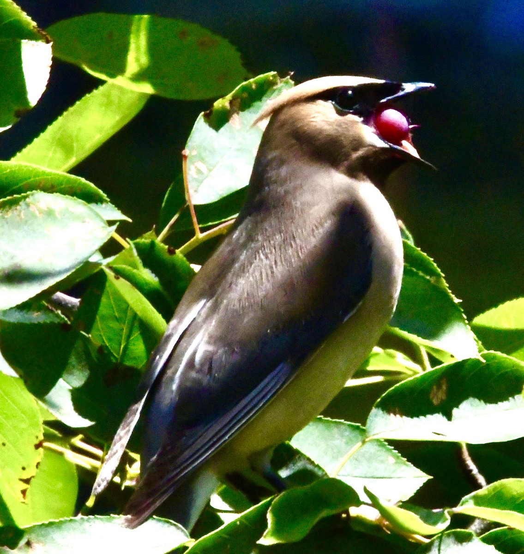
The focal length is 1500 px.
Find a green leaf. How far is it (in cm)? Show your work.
Pixel: (150, 55)
Endpoints: (47, 30), (244, 73)
Span in pixels = √((244 - 47)² + (73 - 30)²) = 202 px
Physical span ≈ 5.1 cm
Distance = focal length · physical span / span in pixels = 1500 · 5.1 / 202 = 37.9 cm
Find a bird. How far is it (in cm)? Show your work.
Pixel: (275, 298)
Endpoints: (139, 524), (388, 82)
Span in pixels = √((388 - 139)² + (524 - 82)²) = 507 px
Physical span ≈ 12.9 cm
Distance = focal length · physical span / span in pixels = 1500 · 12.9 / 507 = 38.2 cm
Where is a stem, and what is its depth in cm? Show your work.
Pixel: (187, 191)
Endpoints: (183, 150), (196, 235)
Span in pixels = √((196 - 183)² + (235 - 150)²) = 86 px
Physical span ≈ 2.2 cm
Distance = focal length · physical span / span in pixels = 1500 · 2.2 / 86 = 38.4 cm
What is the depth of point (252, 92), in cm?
39.1
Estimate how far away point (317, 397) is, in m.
0.38
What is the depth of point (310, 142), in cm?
42.3
